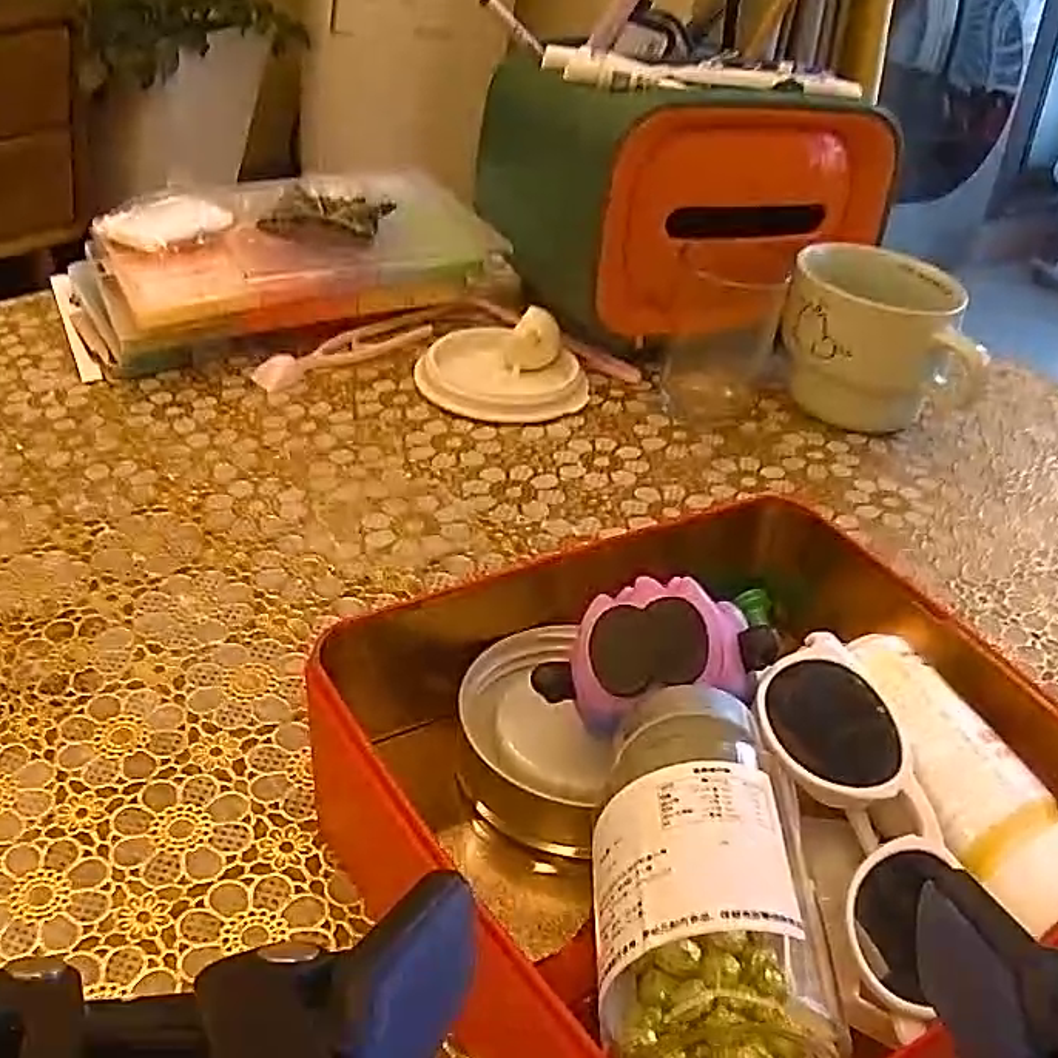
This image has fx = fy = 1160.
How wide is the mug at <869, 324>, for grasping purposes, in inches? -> Probably around 4.0 in.
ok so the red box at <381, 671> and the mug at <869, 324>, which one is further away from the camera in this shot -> The farther one is the mug.
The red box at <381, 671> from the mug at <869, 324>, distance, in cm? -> Somewhere around 31.2 cm.
